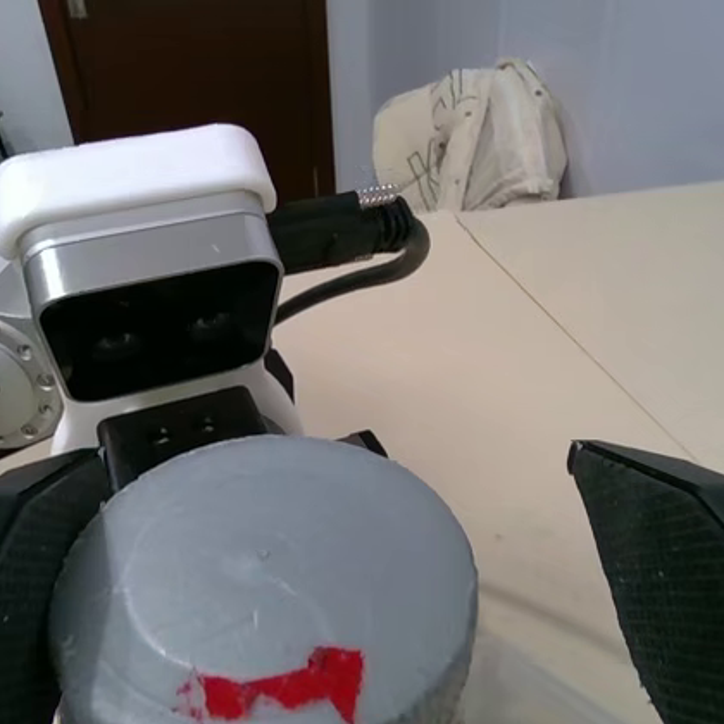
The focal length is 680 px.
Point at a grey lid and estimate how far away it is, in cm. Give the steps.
Pixel: (255, 552)
Edge pixels: (50, 625), (474, 625)
Apparent size = 474 - 50 = 424 px
True size ≈ 4.4 cm
Distance = focal length × true size / apparent size = 680 × 4.4 / 424 = 7.1 cm
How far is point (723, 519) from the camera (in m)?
0.069
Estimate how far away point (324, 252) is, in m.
0.150
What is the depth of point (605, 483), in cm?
9.1
